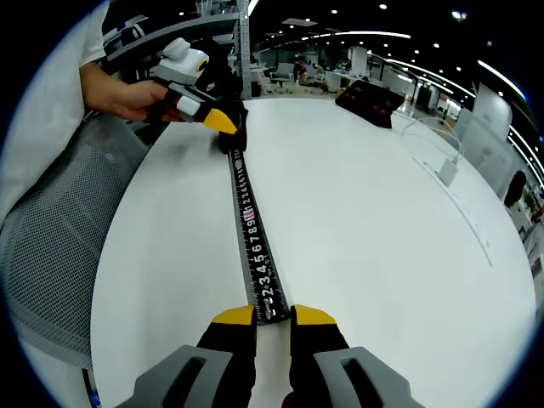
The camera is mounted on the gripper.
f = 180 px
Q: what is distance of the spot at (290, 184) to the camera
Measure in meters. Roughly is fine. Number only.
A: 0.23
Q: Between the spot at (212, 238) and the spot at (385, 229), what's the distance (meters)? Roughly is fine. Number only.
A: 0.19
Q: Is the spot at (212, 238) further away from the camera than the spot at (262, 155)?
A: No.
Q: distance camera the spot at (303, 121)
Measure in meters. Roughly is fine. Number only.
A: 0.39
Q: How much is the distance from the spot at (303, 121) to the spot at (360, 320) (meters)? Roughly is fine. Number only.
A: 0.41
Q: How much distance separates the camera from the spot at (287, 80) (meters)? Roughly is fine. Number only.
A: 3.90
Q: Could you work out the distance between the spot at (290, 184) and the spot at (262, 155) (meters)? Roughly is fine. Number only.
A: 0.09
